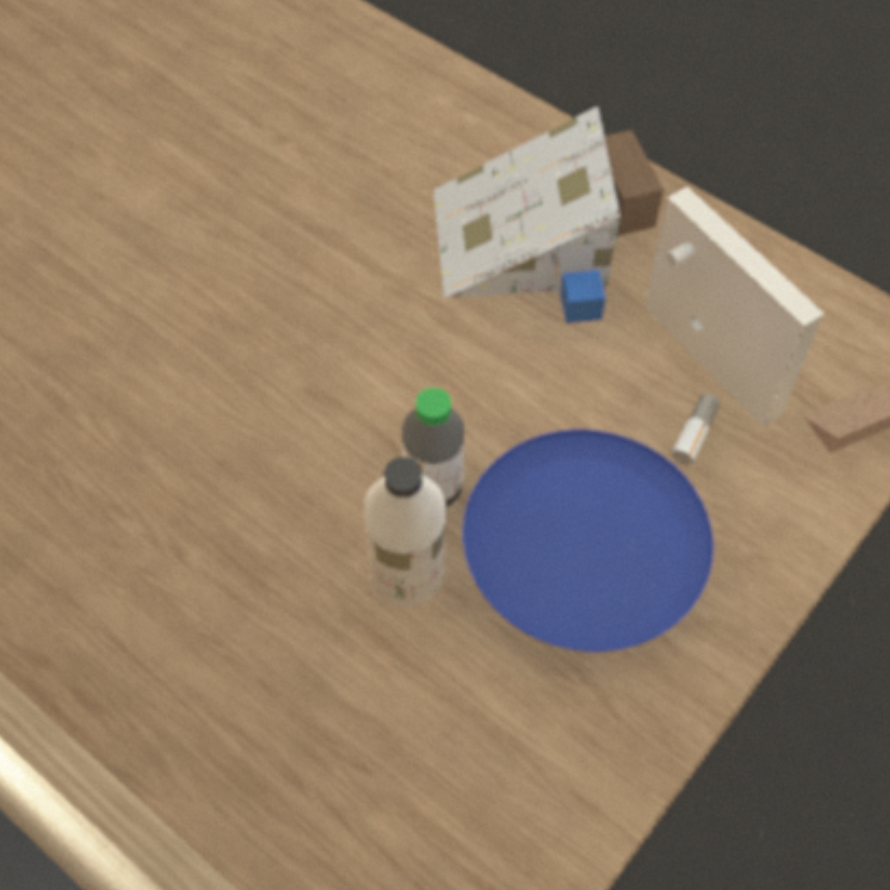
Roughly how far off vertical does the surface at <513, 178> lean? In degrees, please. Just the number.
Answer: 57
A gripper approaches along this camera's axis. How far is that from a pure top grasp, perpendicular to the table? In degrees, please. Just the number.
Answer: 32
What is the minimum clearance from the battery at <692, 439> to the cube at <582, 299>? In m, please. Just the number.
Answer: 0.129
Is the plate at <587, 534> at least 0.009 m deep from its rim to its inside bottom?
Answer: yes
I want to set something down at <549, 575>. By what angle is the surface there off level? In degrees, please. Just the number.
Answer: 0
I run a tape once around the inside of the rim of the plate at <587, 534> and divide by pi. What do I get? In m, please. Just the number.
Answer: 0.216
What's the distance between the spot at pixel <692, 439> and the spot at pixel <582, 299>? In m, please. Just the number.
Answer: 0.178
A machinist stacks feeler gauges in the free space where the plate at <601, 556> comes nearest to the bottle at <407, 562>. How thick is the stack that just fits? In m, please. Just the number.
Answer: 0.018
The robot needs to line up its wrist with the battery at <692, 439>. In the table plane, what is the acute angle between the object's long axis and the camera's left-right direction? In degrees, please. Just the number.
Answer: 63
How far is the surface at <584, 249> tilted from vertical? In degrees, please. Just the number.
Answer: 0
